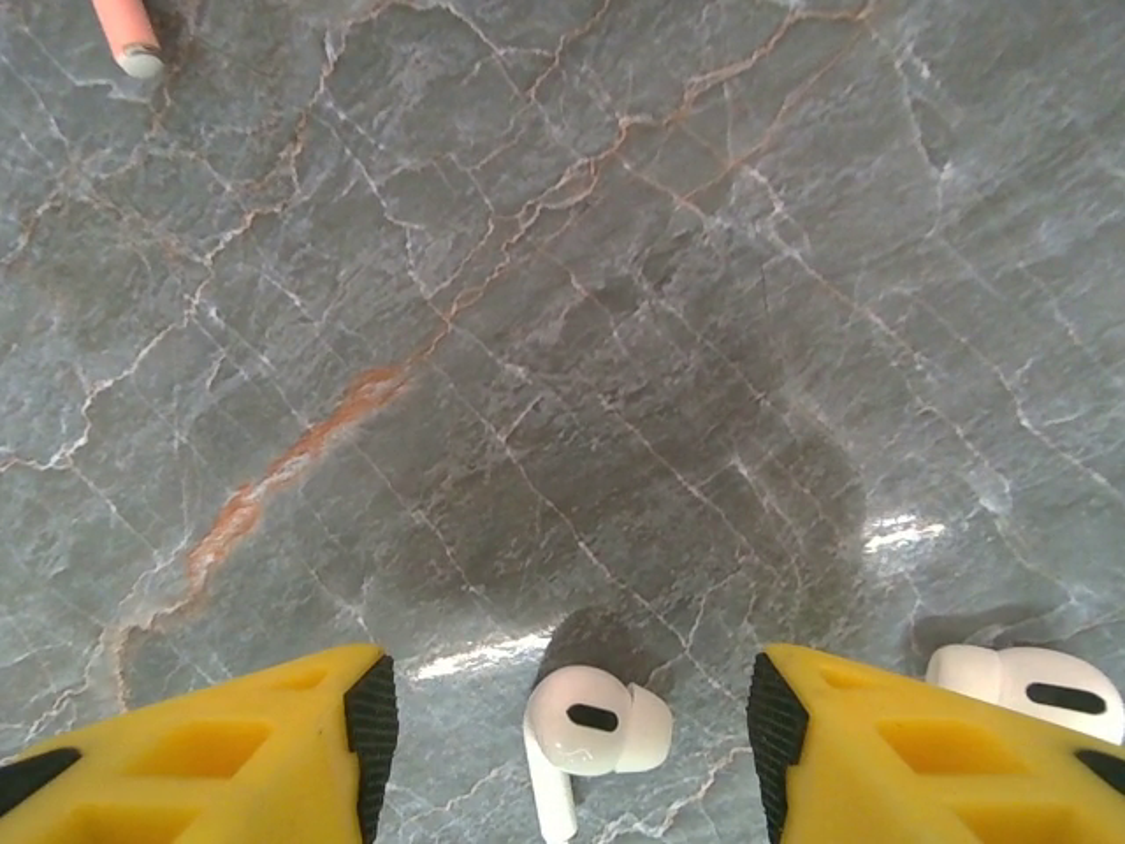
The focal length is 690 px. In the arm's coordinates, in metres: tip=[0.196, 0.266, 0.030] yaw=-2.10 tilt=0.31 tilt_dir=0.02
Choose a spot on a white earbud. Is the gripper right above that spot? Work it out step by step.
White earbud: pixel (596, 725)
Where the gripper would land: (588, 618)
Error right in the image ≈ 0.002 m
Error up in the image ≈ -0.010 m
Image right, in the arm's axes = (cos(yaw), sin(yaw)) = (cos(-2.10), sin(-2.10)) = (-0.505, -0.863)
Image up, in the arm's axes = (-sin(yaw), cos(yaw)) = (0.863, -0.505)
Move = error right · image right + error up · image up = 0.002 · (-0.505, -0.863) + (-0.010) · (0.863, -0.505) = (-0.010, 0.003) m
New position = tip + move = (0.196, 0.266) + (-0.010, 0.003) = (0.186, 0.269) m
Length of the move = √((-0.010)² + 0.003²) = 0.010 m
Lined up (within 0.02 m)? 0.010 < 0.02, so yes
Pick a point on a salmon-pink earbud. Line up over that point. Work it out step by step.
Salmon-pink earbud: pixel (129, 32)
Where the gripper would land: (588, 618)
Error right in the image ≈ -0.064 m
Error up in the image ≈ 0.087 m
Image right, in the arm's axes = (cos(yaw), sin(yaw)) = (cos(-2.10), sin(-2.10)) = (-0.505, -0.863)
Image up, in the arm's axes = (-sin(yaw), cos(yaw)) = (0.863, -0.505)
Move = error right · image right + error up · image up = -0.064 · (-0.505, -0.863) + 0.087 · (0.863, -0.505) = (0.107, 0.011) m
New position = tip + move = (0.196, 0.266) + (0.107, 0.011) = (0.303, 0.277) m
Length of the move = √(0.107² + 0.011²) = 0.108 m
Lined up already (within 0.02 m)? 0.108 ≥ 0.02, so no
